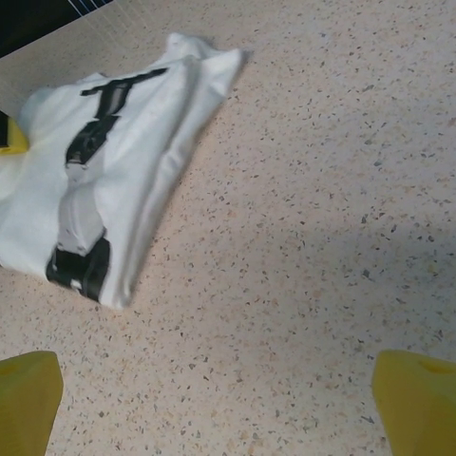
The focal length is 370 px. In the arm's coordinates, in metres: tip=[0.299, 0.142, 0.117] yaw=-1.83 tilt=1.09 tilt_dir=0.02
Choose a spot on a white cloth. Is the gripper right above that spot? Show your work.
White cloth: at (66, 213)
Going straight down, the gripper lands at: (325, 412)
Gap right in the image ≈ -0.182 m
Gap up in the image ≈ 0.159 m
Image right, in the arm's axes = (cos(yaw), sin(yaw)) = (cos(-1.83), sin(-1.83)) = (-0.256, -0.967)
Image up, in the arm's axes = (-sin(yaw), cos(yaw)) = (0.967, -0.256)
Move = gap right × image right + gap up × image up = -0.182 × (-0.256, -0.967) + 0.159 × (0.967, -0.256) = (0.200, 0.135) m
Target = tip + move = (0.299, 0.142) + (0.200, 0.135) = (0.499, 0.277) m
Distance to move = √(0.200² + 0.135²) = 0.241 m
Lined up (within 0.02 m)? 0.241 ≥ 0.02, so no
